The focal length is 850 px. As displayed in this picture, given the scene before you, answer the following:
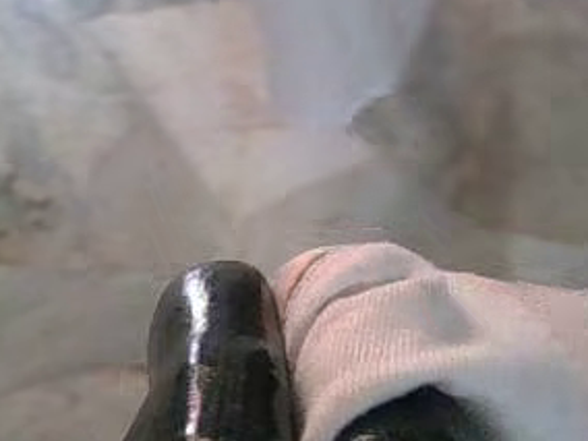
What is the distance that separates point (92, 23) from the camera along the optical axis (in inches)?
42.01

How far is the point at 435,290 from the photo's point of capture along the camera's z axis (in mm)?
78

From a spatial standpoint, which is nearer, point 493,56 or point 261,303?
point 261,303

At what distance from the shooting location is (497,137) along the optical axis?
0.91 meters

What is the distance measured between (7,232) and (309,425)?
92.7 centimetres

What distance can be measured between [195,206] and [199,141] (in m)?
0.08

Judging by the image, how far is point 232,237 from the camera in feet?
2.92

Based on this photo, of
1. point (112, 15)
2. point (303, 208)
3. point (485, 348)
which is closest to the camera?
point (485, 348)

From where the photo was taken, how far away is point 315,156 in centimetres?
92.2

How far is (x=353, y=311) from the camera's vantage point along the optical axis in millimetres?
77

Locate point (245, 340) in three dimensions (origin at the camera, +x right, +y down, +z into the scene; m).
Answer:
(-0.004, 0.011, 0.075)

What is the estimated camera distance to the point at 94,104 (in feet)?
3.29

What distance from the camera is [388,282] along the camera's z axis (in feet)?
0.28

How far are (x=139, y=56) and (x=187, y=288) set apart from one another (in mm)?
978

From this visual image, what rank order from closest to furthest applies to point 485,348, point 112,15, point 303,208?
point 485,348
point 303,208
point 112,15

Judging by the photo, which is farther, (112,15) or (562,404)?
(112,15)

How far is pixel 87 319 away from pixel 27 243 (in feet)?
0.42

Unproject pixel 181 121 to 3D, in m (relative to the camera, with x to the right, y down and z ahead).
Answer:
(-0.131, -0.114, 0.970)

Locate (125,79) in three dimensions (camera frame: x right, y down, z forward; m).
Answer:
(-0.205, -0.170, 1.013)

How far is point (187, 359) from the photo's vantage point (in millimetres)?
72

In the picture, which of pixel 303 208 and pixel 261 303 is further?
pixel 303 208

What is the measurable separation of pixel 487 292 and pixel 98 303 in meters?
0.83
